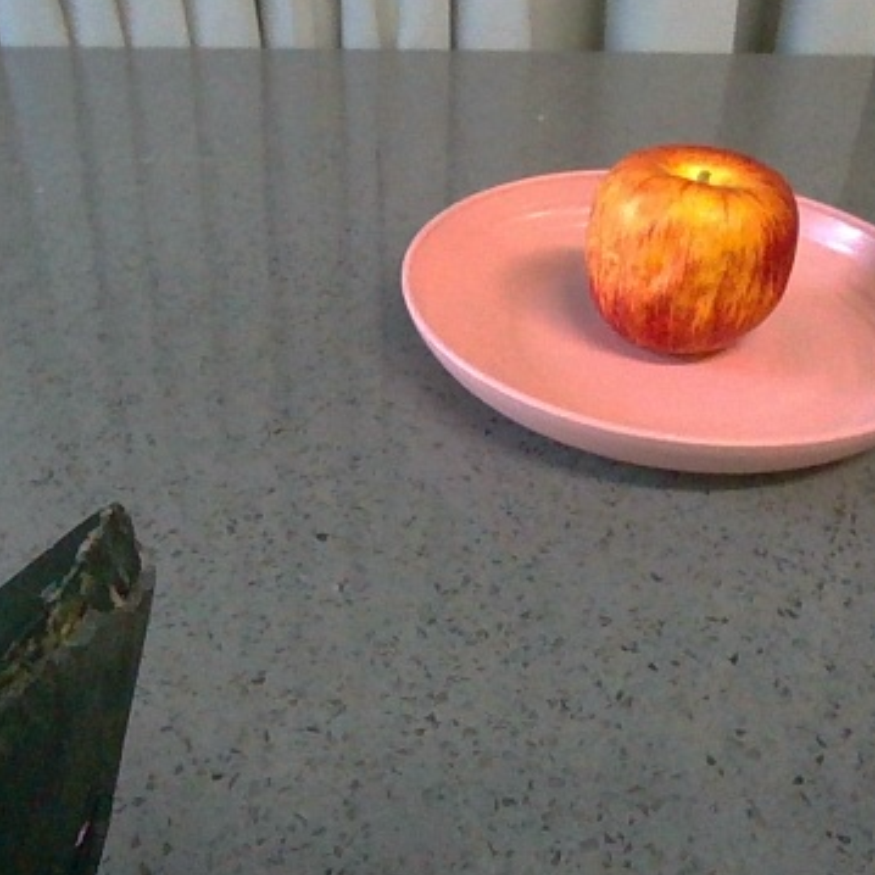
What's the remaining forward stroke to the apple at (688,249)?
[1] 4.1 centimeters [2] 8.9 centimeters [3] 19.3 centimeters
3
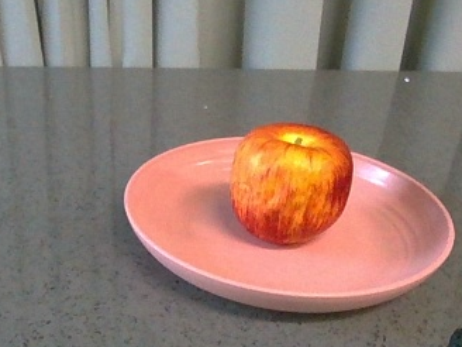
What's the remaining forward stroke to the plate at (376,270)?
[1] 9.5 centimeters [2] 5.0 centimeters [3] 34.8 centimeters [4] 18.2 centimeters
4
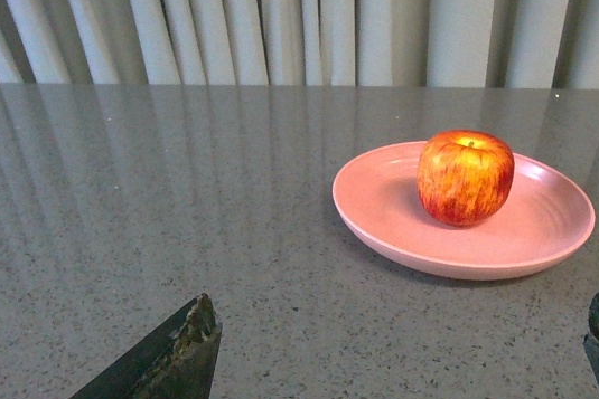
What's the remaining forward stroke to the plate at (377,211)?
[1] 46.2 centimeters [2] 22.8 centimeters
2
